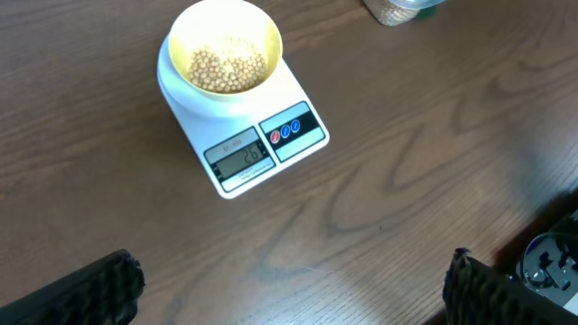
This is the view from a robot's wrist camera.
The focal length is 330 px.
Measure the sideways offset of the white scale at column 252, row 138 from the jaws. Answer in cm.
left: 5.2 centimeters

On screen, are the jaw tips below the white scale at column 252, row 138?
yes

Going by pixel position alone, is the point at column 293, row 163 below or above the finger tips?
above

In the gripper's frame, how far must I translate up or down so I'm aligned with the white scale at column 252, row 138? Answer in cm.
down: 7.3 centimeters

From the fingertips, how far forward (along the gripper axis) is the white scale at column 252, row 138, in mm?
about 284 millimeters

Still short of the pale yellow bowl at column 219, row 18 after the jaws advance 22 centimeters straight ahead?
yes

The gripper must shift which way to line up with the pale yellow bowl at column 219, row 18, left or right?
left

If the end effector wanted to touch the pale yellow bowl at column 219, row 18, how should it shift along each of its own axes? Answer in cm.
left: 8.8 centimeters; up: 5.5 centimeters; forward: 33.1 centimeters

